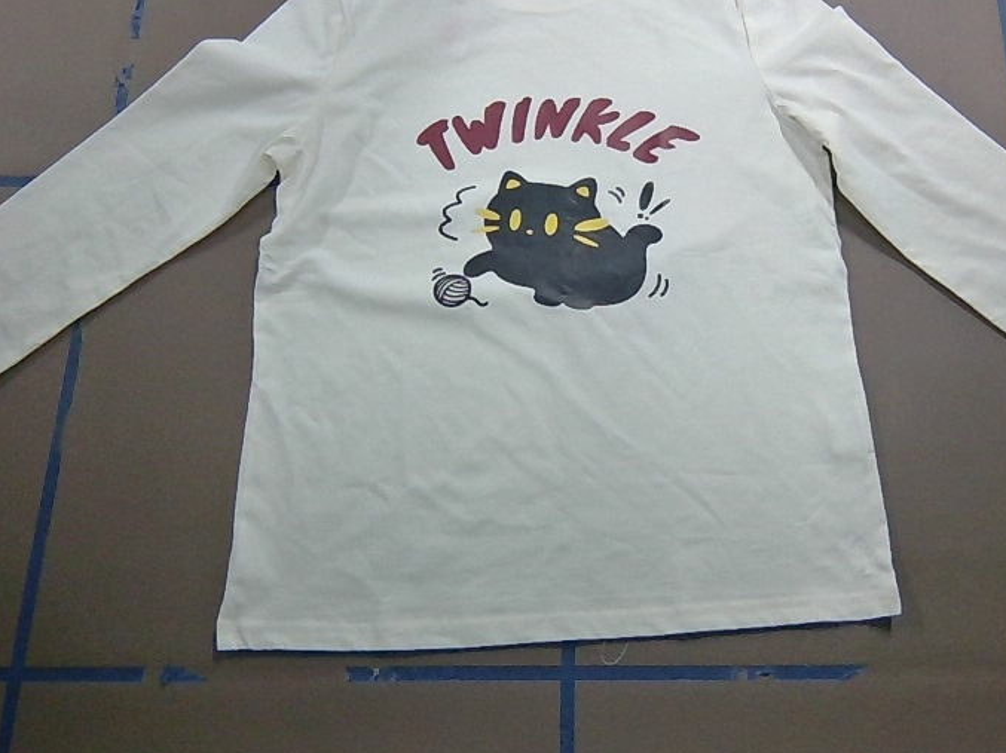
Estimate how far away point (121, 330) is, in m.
0.851
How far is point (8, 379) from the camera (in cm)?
82.7
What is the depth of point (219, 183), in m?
0.888
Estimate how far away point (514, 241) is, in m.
0.882
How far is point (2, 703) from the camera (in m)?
0.746
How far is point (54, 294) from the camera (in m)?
0.852
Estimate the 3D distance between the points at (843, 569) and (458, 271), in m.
0.387
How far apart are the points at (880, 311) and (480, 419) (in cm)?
34.0
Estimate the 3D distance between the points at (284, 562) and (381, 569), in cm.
7.4
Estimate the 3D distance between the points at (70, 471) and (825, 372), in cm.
59.7
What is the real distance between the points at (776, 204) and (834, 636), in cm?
35.3
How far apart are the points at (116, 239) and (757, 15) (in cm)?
59.8
